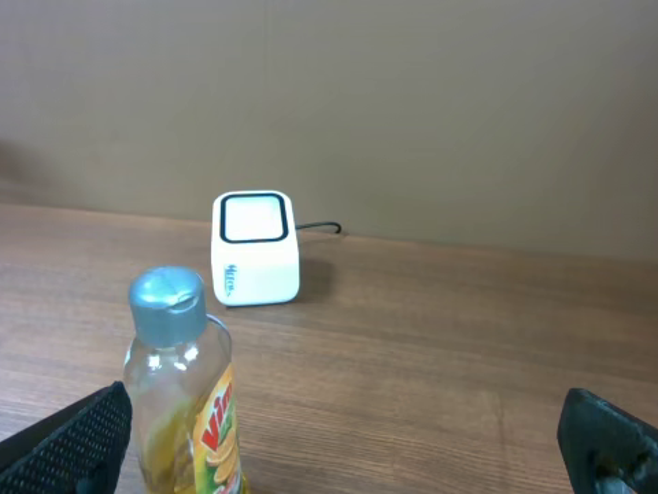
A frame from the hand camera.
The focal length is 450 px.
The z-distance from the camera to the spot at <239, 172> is 64.0 centimeters.
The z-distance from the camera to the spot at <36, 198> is 73.1 centimeters.
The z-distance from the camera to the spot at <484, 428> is 32.8 centimeters.
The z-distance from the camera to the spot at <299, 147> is 60.6 centimeters.
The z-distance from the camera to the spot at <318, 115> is 58.2 centimeters.
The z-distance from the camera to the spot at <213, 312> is 46.4 centimeters.
